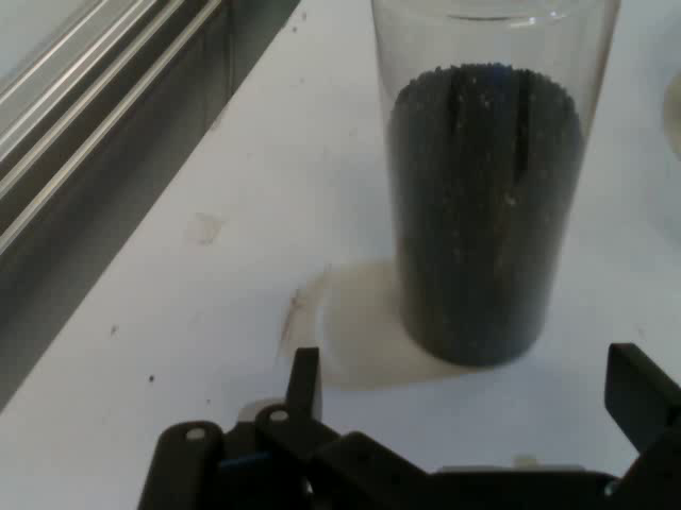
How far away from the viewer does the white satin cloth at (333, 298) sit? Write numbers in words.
not in this picture
Find the jar and give the pixel.
(484, 203)
